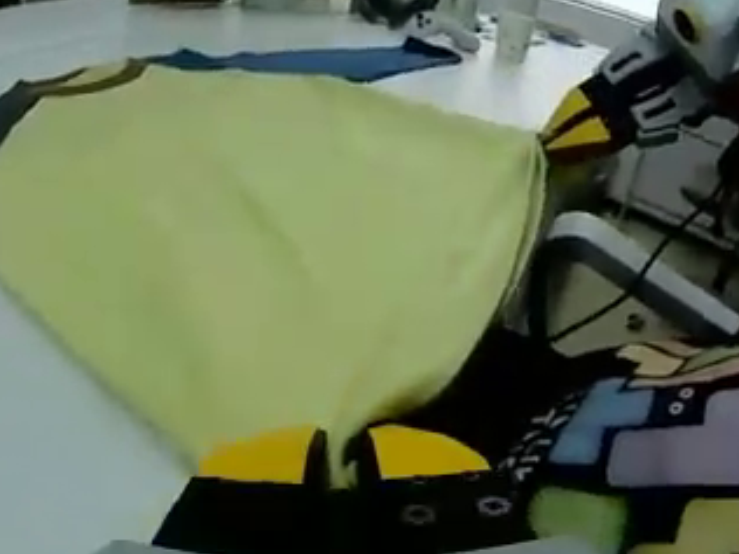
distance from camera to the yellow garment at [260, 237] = 210 millimetres
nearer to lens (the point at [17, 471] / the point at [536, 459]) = The point at [17, 471]
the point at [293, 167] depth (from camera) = 268 millimetres
